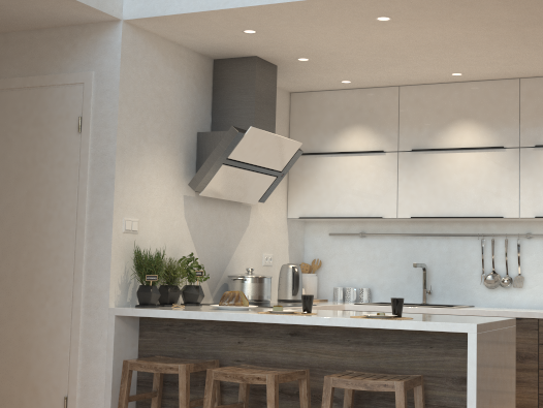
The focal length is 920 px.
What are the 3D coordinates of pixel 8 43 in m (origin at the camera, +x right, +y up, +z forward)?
(-1.52, 0.93, 5.38)

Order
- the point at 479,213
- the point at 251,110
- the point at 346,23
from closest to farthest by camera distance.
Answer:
the point at 346,23, the point at 251,110, the point at 479,213

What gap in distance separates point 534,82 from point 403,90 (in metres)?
0.93

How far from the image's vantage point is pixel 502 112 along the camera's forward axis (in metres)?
6.11

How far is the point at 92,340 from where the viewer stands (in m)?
4.94

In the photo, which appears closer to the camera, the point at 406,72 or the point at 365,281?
the point at 406,72

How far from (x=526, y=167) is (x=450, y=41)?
49.4 inches

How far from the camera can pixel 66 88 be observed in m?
5.15

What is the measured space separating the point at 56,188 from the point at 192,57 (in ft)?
3.91

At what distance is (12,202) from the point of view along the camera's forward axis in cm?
526

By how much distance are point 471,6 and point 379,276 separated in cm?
273

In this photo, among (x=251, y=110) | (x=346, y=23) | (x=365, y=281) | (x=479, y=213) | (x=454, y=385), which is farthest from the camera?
(x=365, y=281)

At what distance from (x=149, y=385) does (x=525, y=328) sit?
2351 millimetres

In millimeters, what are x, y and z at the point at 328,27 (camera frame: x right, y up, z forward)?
(315, 970, 4999)

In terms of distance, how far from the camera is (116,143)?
4.97 meters

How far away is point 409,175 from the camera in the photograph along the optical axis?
6.38 metres

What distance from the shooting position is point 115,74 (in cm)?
501

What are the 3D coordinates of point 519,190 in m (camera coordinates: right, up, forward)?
(1.66, 0.09, 6.03)

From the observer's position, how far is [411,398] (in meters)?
4.34

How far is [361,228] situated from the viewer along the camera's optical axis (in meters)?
6.85

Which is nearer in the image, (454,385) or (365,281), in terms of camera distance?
(454,385)

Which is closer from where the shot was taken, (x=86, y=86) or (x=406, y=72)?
(x=86, y=86)

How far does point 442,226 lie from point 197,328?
2.38 meters
